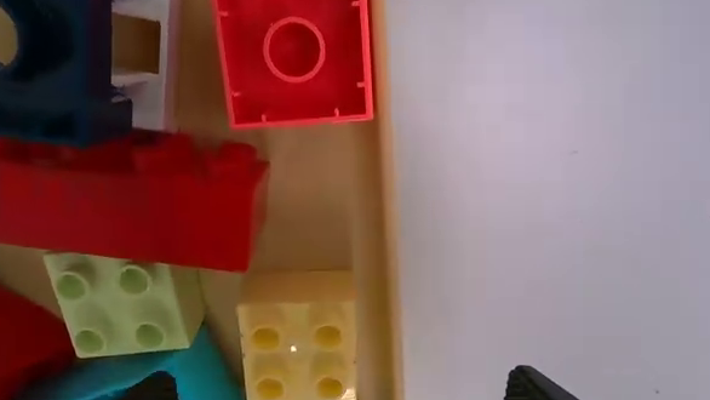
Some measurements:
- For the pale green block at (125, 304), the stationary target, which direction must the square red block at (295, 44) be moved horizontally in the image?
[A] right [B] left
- B
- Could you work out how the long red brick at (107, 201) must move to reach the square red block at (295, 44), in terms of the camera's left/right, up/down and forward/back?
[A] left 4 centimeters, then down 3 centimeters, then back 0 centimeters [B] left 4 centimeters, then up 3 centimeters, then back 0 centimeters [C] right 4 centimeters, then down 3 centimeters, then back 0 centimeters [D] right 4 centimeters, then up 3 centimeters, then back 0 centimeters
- D
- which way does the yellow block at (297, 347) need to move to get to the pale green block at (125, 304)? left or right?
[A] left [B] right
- A
